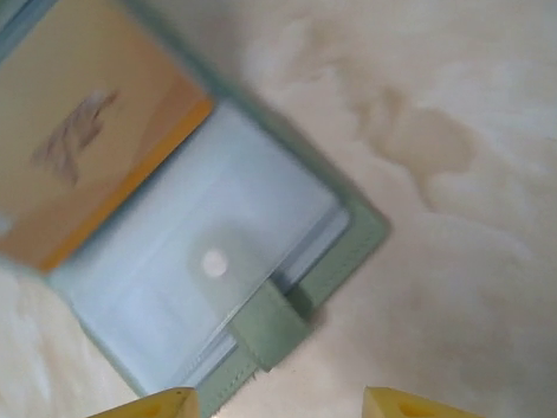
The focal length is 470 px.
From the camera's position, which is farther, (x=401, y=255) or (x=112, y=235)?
(x=112, y=235)

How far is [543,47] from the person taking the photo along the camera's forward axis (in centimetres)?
15.5

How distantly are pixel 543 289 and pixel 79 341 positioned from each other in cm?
16.4

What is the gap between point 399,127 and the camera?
161mm

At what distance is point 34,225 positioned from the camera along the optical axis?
0.504 feet

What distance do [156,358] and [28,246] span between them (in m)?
0.059

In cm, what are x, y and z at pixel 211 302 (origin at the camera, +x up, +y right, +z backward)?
(-3.3, -2.4, -16.4)

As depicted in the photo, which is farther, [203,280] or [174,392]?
[203,280]

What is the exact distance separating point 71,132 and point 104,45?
28 millimetres

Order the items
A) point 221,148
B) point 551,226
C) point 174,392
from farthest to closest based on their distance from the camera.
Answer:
point 221,148 > point 551,226 > point 174,392

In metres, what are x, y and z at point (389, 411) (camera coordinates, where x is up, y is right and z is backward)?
(-0.034, 0.019, -0.076)

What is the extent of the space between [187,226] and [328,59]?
3.10 inches

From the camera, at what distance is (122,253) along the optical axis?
17.4cm

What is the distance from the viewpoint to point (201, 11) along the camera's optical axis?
0.186m

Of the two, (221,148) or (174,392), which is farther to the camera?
(221,148)

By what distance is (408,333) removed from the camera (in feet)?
0.491

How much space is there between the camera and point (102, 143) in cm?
14.9

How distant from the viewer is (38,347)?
0.178 meters

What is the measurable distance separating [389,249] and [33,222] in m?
0.118

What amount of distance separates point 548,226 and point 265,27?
0.121 meters

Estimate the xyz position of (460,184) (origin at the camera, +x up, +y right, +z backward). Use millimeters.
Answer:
(8, 60, -154)

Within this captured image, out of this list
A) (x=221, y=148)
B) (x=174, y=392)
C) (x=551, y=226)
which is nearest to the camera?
(x=174, y=392)

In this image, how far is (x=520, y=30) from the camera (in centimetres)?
15.7
